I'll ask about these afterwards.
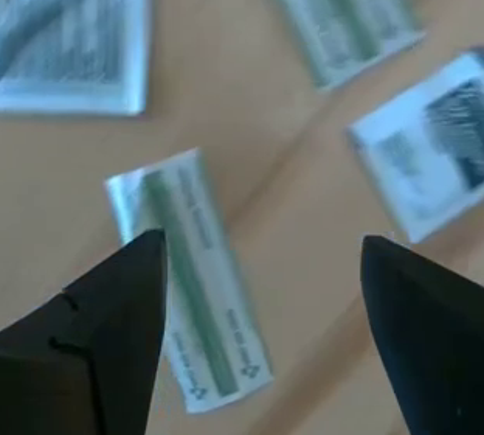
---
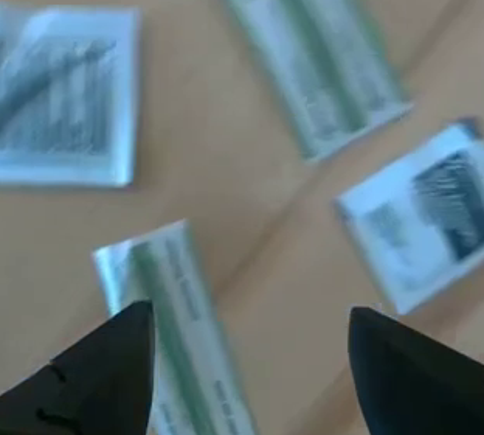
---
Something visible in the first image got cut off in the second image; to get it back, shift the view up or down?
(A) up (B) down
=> (B)
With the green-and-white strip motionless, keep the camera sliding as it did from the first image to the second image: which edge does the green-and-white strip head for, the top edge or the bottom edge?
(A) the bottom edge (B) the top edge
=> (A)
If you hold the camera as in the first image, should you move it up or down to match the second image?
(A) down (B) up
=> (B)
